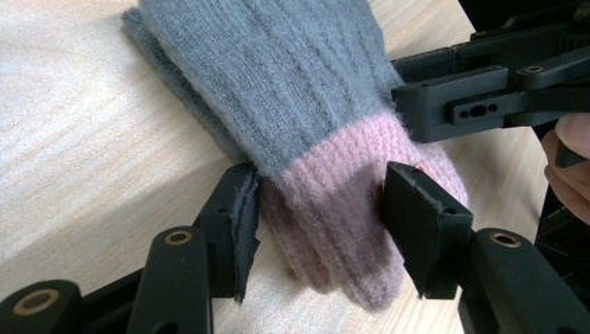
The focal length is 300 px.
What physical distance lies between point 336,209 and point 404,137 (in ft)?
0.13

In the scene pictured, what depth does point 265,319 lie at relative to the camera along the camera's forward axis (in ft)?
0.34

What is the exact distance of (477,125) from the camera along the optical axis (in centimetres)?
11.4

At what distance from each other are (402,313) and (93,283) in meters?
0.12

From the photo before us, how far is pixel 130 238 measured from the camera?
0.09 m

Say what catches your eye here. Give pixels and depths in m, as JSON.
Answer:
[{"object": "pink cuff", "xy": [348, 202], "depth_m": 0.092}]

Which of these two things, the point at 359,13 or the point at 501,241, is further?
the point at 359,13

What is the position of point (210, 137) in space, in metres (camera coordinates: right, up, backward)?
(-0.028, 0.010, -0.104)

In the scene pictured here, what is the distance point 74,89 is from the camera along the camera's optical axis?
0.291 ft

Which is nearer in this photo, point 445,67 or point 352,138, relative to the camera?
point 352,138

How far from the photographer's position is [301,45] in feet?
0.32

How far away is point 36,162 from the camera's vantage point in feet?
0.26

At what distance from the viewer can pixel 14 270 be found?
0.07 m

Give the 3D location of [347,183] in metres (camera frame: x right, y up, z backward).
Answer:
(0.016, -0.005, -0.092)

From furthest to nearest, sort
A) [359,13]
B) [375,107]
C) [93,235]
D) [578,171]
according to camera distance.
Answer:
[578,171] > [359,13] > [375,107] > [93,235]

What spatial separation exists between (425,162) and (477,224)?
106 mm

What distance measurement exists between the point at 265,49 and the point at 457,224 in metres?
0.07

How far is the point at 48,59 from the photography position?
87 millimetres
